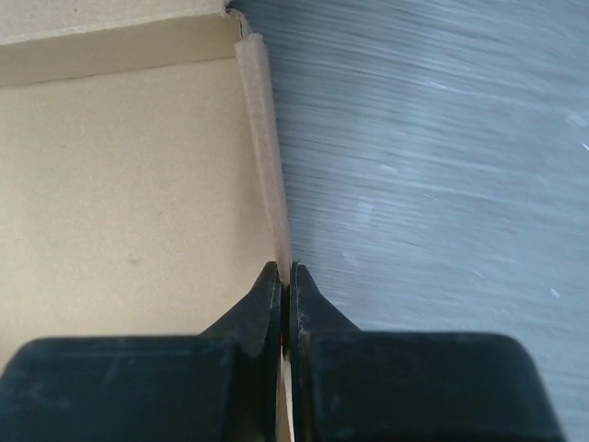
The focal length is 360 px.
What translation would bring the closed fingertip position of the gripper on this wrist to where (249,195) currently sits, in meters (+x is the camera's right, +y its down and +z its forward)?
(-0.017, -0.032, 0.024)

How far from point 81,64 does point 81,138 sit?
32 millimetres

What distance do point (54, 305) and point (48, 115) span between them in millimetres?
101

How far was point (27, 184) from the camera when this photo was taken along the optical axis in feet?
0.570

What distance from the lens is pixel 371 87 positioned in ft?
0.519

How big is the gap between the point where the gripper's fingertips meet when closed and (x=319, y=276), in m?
0.052

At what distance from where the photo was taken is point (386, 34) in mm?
150

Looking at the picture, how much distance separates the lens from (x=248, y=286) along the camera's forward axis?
19.0 centimetres

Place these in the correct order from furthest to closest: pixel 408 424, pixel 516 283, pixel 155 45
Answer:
pixel 516 283 → pixel 155 45 → pixel 408 424

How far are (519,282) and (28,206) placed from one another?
26.2 cm

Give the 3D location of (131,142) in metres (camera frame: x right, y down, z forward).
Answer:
(-0.073, -0.038, 0.166)

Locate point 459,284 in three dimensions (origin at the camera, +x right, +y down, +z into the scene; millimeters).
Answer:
(95, 33, 200)

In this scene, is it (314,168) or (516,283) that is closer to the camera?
(314,168)

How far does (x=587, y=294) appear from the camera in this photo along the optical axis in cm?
20.3

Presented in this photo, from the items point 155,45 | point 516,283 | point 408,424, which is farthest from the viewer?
point 516,283

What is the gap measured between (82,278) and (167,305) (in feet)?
0.153

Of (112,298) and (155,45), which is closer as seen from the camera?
(155,45)

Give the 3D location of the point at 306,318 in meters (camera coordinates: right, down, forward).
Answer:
(0.004, 0.023, 0.088)

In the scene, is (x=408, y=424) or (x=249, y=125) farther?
(x=249, y=125)

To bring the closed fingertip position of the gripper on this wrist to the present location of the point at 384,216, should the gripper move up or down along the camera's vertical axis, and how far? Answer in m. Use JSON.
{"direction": "up", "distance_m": 0.022}

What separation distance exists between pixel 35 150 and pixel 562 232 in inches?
10.48

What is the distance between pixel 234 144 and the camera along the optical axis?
166 millimetres

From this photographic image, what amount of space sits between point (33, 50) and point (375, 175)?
0.157 m

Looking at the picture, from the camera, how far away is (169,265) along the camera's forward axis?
187 mm

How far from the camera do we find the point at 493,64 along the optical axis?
6.08 inches

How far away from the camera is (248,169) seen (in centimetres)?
17.0

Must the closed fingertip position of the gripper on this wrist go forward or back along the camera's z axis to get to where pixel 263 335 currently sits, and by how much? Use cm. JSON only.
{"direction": "back", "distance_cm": 7.3}
